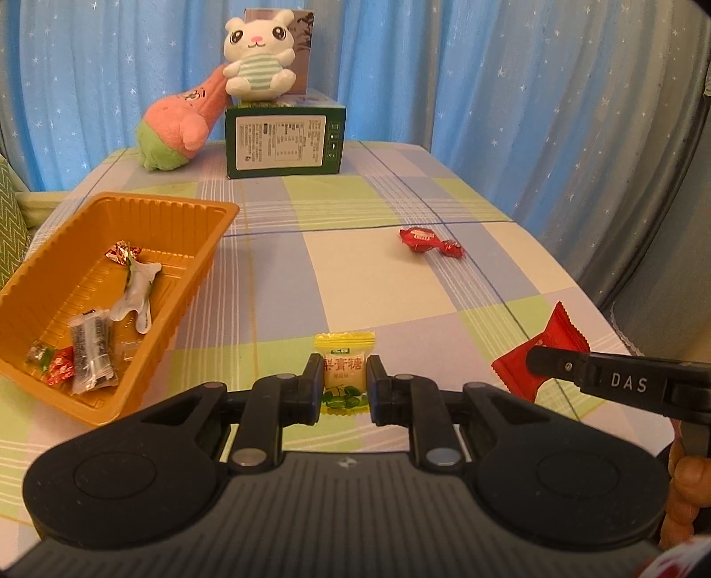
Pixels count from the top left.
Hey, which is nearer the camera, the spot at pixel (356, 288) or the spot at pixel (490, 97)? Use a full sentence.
Of the spot at pixel (356, 288) and the spot at pixel (490, 97), the camera is closer to the spot at pixel (356, 288).
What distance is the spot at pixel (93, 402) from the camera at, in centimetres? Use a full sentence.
The distance from the camera to the spot at pixel (93, 402) is 20.6 centimeters.
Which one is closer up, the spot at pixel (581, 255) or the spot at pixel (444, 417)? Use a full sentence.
Comparing the spot at pixel (581, 255) with the spot at pixel (444, 417), the nearer to the camera is the spot at pixel (444, 417).
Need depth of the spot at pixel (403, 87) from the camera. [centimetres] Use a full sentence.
The distance between the lens and the spot at pixel (403, 87) is 76.9 centimeters.
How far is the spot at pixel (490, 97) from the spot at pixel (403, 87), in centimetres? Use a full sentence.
The direct distance between the spot at pixel (490, 97) and the spot at pixel (403, 87) works out to 25.5 centimeters.
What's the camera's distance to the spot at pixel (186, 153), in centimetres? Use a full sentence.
The distance from the camera to the spot at pixel (186, 153) is 52.2 centimeters.
